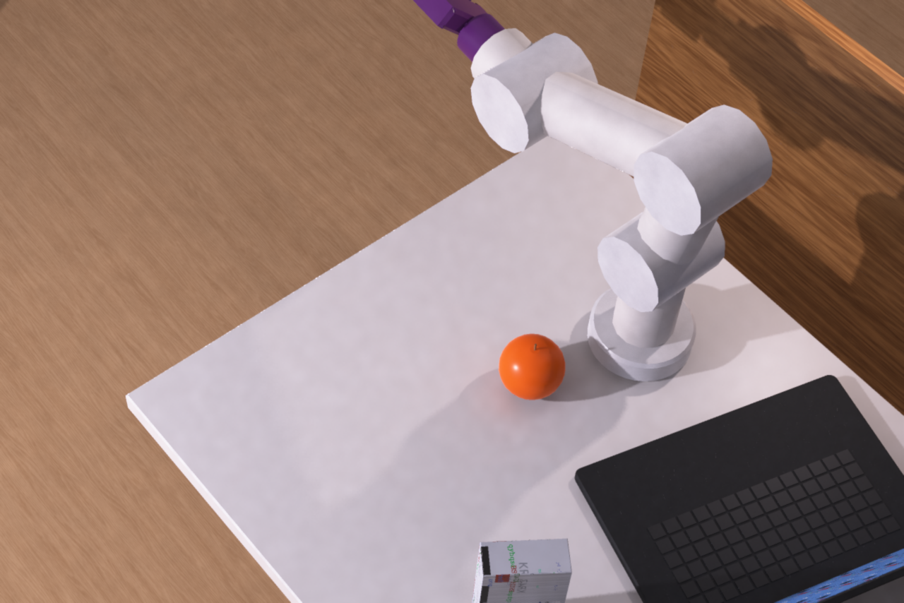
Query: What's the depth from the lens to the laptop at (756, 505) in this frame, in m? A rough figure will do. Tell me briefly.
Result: Approximately 1.8 meters.
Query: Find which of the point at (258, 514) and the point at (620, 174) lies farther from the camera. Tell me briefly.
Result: It's the point at (620, 174).
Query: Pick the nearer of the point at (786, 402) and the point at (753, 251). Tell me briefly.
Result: The point at (786, 402) is closer to the camera.
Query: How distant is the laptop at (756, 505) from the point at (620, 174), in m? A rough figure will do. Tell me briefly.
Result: 0.5 meters
